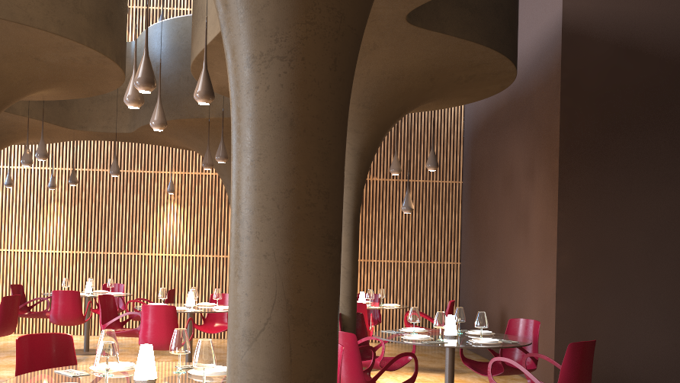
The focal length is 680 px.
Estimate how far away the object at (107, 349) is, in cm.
440.4
